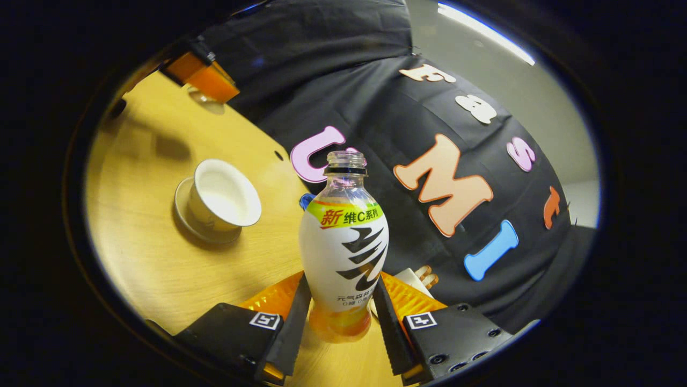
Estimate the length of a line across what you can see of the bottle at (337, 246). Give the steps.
Real size ≈ 5.2 cm
Edges: (300, 246), (387, 246)
Size in the image = 387 - 300 = 87 px
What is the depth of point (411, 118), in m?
0.698
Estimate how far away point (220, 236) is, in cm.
15.5
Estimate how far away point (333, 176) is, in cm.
10.6
